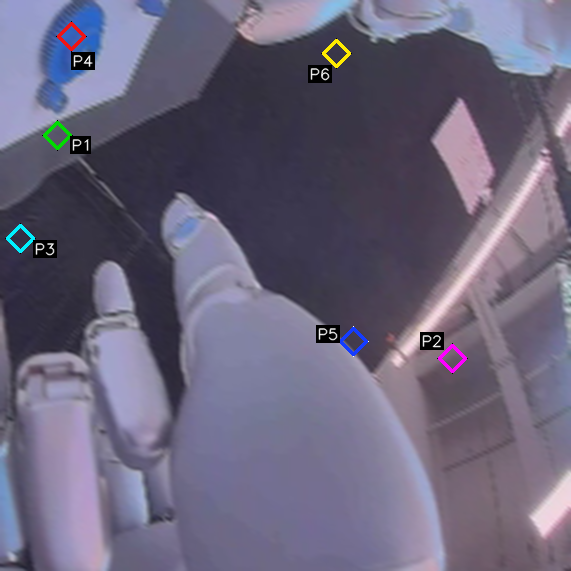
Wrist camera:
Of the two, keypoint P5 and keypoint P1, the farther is keypoint P5.
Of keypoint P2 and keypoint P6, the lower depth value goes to keypoint P6.
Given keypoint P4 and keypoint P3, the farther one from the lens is keypoint P3.
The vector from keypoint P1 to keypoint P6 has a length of 85.8 centimeters.
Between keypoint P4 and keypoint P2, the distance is 302.1 centimeters.
